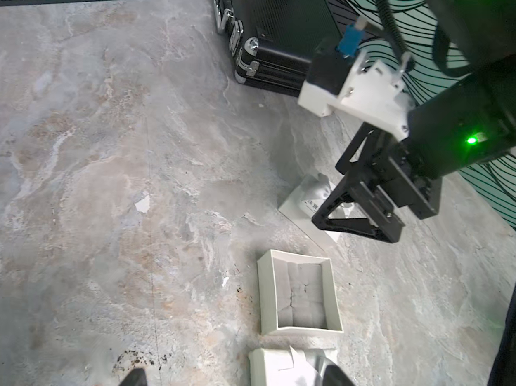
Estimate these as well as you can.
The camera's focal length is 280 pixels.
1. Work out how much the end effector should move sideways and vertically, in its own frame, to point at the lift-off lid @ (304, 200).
8.4cm right; 4.5cm down
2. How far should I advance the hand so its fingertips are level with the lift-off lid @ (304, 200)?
about 24.7cm
